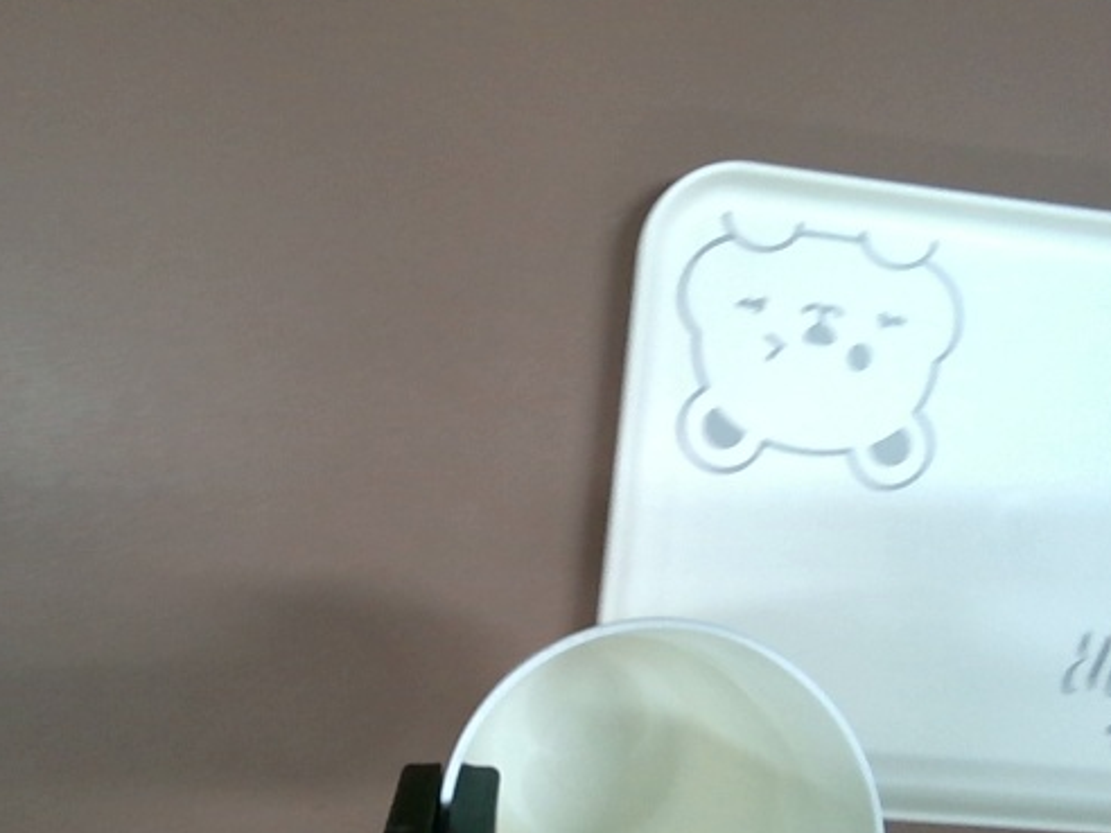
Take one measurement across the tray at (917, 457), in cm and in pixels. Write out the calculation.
Physical span ≈ 22.4 cm
Edges: (897, 818), (965, 194)
Span in pixels = √((965 - 897)² + (818 - 194)²) = 628 px
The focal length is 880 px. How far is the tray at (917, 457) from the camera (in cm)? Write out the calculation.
Distance from the camera = focal length · physical span / span in pixels = 880 · 22.4 / 628 = 31.4 cm
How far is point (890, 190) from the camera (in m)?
0.30
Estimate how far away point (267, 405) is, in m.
0.30
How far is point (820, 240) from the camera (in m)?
0.31
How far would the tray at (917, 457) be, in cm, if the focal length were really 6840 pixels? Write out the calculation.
Distance from the camera = focal length · physical span / span in pixels = 6840 · 22.4 / 628 = 244.0 cm
